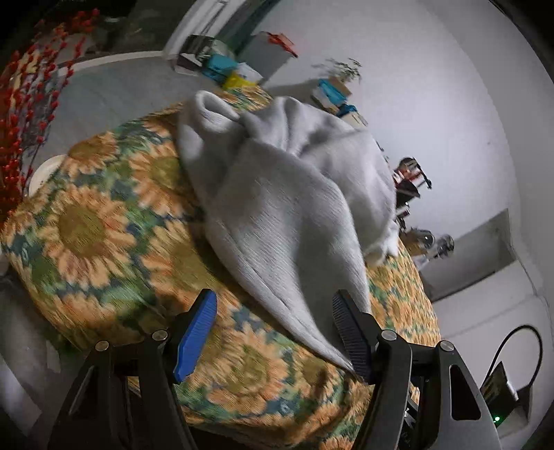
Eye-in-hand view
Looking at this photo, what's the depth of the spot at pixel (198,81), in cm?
Depth: 157.1 centimeters.
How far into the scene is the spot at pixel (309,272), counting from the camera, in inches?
About 6.8 inches from the camera.
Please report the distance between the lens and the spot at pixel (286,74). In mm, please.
Maybe 2082 millimeters.
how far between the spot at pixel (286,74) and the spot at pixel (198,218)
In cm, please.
~278.7 centimeters
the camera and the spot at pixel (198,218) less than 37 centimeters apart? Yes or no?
Yes
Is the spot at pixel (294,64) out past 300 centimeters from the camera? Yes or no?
No
